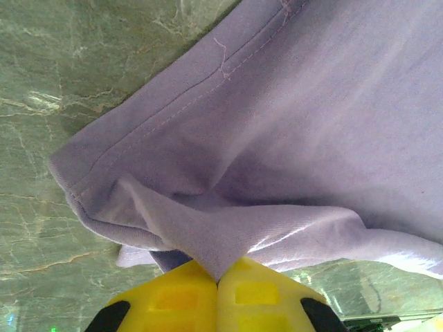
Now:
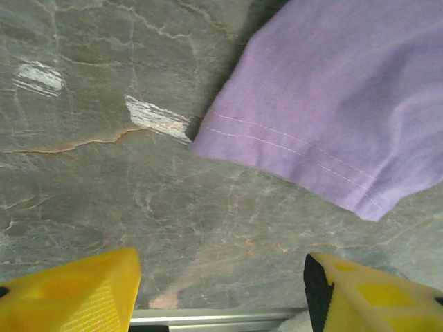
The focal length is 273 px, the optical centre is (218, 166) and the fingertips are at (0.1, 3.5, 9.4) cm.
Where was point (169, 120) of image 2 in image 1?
[100, 249]
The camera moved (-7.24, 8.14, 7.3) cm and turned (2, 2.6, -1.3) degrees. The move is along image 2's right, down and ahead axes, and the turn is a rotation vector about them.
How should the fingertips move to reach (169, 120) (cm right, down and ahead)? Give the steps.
Match in image 1: (100, 249)
Lens distortion: small
Corrected for the turn = (100, 249) rotated by (-2, -2.6, 1.3) degrees = (82, 258)
Shift in y = 258 - 120 = 138 px
Pixels from centre = 258 - 166 = 92 px
Depth = (focal length * move down - pixels from centre * move ahead) / shift = (273 * 8.14 - 92 * 7.3) / 138 = (2222.22 - 671.6) / 138 = 1550.62 / 138 = 11.2 cm
Right of the camera = (x - centre x) * depth / focal length = (169 - 218) * 11.2 / 273 = -2.0 cm
Down from the camera = (y - centre y) * depth / focal length = (120 - 166) * 11.2 / 273 = -1.9 cm
From the fingertips = (right, down, depth) - fingertips = (-2.0, -1.9, 11.2) - (0.1, 3.5, 9.4) = (-2.1, -5.4, 1.8) cm
Between the fingers? no
